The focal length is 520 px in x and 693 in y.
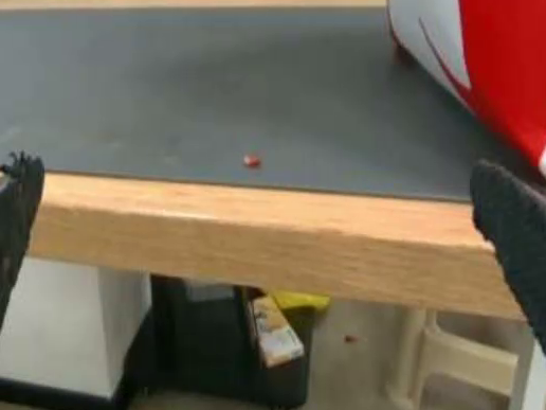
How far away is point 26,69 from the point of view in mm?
404

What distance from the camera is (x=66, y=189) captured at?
239mm

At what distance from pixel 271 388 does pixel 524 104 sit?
1045 millimetres

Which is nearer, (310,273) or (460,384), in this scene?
(310,273)

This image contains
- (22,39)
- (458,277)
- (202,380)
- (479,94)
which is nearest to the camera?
(458,277)

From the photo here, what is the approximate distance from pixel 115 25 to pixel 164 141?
293 mm

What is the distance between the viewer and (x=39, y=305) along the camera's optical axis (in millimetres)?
1134

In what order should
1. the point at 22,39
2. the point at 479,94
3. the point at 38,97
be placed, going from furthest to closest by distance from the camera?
1. the point at 22,39
2. the point at 38,97
3. the point at 479,94

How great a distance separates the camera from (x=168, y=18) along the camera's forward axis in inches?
21.85

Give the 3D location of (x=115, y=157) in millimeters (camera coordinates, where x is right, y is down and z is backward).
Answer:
(-82, -19, -264)

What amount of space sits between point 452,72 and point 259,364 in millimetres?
1057

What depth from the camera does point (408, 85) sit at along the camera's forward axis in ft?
1.151

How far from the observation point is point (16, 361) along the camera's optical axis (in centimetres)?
120.2

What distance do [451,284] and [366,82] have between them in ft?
0.566

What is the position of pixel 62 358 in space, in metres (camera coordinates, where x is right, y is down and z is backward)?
(-0.490, 0.268, -1.174)

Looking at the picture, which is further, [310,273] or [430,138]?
[430,138]

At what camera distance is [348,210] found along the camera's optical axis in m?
0.226

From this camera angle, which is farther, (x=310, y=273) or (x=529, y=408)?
(x=529, y=408)

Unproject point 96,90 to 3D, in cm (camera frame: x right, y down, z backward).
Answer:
(-12.5, -6.1, -35.4)

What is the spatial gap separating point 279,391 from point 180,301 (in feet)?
1.053

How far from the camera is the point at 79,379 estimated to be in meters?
1.184

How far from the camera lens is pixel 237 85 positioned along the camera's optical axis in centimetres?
35.6

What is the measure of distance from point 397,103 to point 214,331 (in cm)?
109.7
